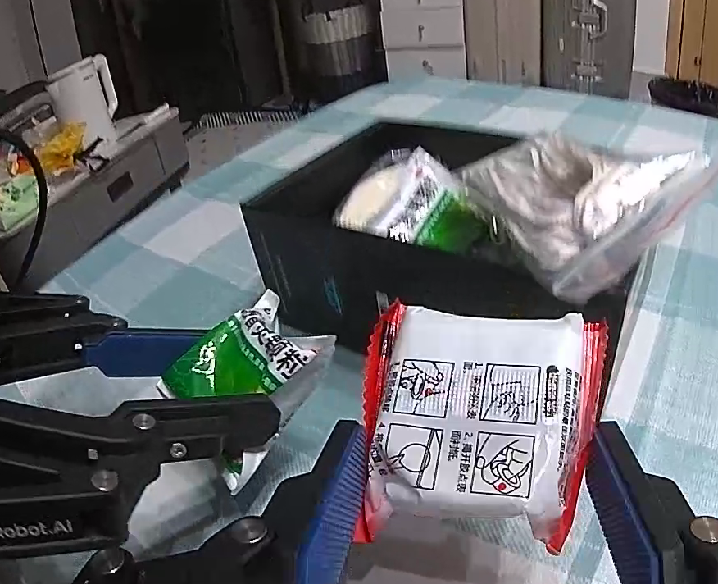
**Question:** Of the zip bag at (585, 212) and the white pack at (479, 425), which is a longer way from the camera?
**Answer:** the zip bag

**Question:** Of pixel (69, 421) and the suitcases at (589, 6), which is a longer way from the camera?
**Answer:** the suitcases at (589, 6)

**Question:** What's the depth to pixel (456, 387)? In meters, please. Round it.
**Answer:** It's about 0.12m away.

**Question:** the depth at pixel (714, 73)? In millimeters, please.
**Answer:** Estimated at 1768mm.

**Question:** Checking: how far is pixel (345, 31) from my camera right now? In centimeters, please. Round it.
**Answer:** It's 203cm away.

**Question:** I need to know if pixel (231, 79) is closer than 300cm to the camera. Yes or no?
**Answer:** yes

